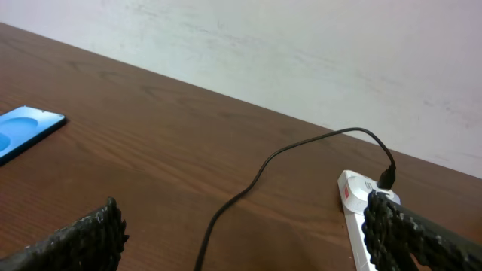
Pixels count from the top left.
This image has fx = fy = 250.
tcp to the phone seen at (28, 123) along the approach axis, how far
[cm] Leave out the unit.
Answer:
25.3
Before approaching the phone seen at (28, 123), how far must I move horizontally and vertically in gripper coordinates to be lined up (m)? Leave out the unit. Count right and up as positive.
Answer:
(-0.307, -0.061)
